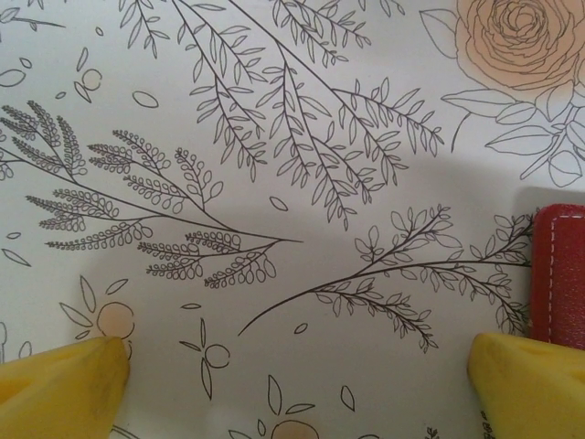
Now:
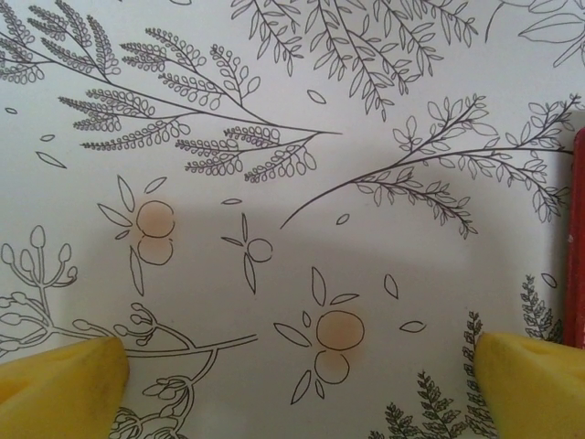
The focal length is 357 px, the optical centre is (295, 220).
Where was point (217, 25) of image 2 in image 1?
[182, 128]
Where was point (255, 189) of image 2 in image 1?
[214, 295]
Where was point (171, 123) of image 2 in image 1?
[134, 226]
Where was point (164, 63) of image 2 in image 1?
[130, 165]
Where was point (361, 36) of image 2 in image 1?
[325, 143]
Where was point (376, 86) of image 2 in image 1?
[339, 194]
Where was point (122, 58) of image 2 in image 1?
[89, 159]
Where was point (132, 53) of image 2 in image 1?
[99, 154]
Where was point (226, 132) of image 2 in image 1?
[187, 236]
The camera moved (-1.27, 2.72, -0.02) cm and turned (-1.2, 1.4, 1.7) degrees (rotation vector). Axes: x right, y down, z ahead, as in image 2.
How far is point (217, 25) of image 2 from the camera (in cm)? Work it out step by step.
Same point in image 1: (182, 128)
Lens distortion: small
With the camera's turn undone = (182, 128) rotated by (1.2, -1.4, -1.7) degrees = (169, 123)
Parallax in y = 123 − 25 = 98 px
Pixels from centre = 123 − 220 = -97 px
Depth = (focal length × move down − pixels from centre × move ahead) / parallax = (357 × 2.72 − (-97) × (-0.02)) / 98 = (971.04 − 1.94) / 98 = 969.1 / 98 = 9.9 cm
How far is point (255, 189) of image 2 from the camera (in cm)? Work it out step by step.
Same point in image 1: (214, 295)
Lens distortion: small
With the camera's turn undone = (214, 295) rotated by (1.2, -1.4, -1.7) degrees = (207, 290)
Parallax in y = 290 − 189 = 101 px
Pixels from centre = 290 − 220 = 70 px
Depth = (focal length × move down − pixels from centre × move ahead) / parallax = (357 × 2.72 − 70 × (-0.02)) / 101 = (971.04 − (-1.4)) / 101 = 972.44 / 101 = 9.6 cm
